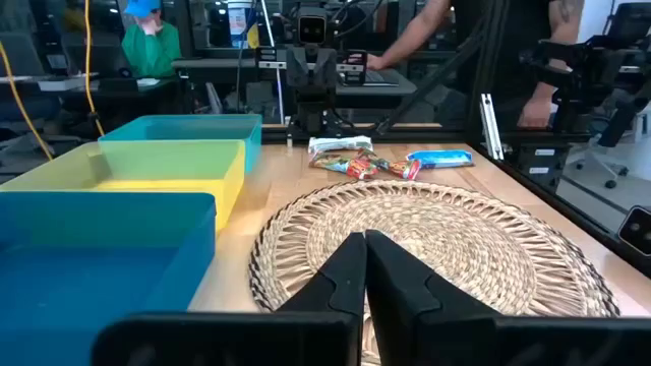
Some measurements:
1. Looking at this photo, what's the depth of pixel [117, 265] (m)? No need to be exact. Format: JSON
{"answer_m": 0.35}
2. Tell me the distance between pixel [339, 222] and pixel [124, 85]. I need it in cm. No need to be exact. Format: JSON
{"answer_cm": 188}
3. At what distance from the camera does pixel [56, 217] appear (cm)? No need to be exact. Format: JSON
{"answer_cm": 37}
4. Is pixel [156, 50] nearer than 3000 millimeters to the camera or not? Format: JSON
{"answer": true}
